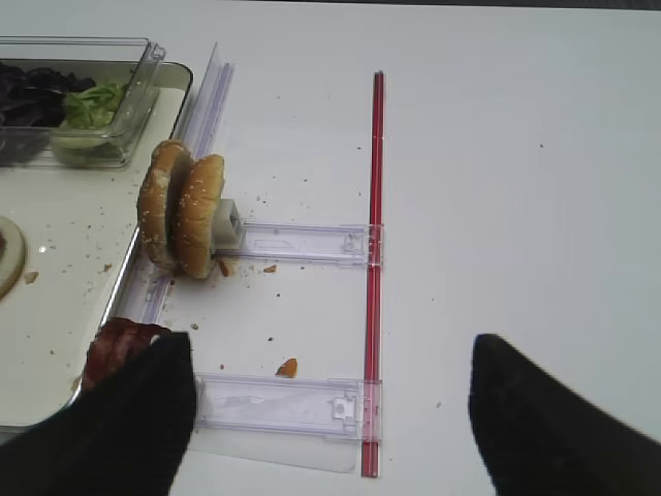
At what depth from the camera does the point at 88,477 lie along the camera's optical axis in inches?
2.86

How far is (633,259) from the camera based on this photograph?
40.3 cm

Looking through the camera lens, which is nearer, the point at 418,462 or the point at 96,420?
the point at 96,420

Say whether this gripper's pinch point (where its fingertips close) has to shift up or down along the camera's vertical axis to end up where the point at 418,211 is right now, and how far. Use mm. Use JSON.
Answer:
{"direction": "up", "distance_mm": 51}

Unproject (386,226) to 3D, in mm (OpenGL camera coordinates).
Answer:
(45, 5, -424)

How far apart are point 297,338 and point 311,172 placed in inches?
6.49

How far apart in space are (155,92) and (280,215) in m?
0.199

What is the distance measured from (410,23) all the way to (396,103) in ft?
0.490

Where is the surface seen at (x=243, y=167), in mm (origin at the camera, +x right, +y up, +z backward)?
(-83, 60, -466)

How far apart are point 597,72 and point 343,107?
0.915 feet

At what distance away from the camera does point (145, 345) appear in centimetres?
29.8

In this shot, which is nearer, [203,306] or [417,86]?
[203,306]

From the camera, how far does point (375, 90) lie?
0.532 metres

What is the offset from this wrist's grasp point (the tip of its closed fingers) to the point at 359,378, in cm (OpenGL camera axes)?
(1.8, -6.7, -22.7)

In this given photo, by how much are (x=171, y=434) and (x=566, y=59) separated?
23.14 inches

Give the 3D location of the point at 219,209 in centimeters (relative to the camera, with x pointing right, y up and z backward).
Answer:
(-8.5, 1.7, -37.5)

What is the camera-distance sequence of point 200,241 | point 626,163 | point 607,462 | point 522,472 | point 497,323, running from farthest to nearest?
1. point 626,163
2. point 497,323
3. point 200,241
4. point 522,472
5. point 607,462

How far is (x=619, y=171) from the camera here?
460mm

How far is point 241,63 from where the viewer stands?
0.560 meters

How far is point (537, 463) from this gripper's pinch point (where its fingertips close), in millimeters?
49

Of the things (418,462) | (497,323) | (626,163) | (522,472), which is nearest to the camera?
(522,472)

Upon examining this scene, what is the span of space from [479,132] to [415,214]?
124mm

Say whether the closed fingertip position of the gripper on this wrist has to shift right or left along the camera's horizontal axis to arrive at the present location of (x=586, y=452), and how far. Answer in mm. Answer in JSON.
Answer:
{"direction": "right", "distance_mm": 36}

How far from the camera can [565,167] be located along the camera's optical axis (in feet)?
1.519

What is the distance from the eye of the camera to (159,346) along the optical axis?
0.354 ft

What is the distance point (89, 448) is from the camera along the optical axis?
73 millimetres

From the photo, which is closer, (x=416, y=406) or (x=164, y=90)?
(x=416, y=406)
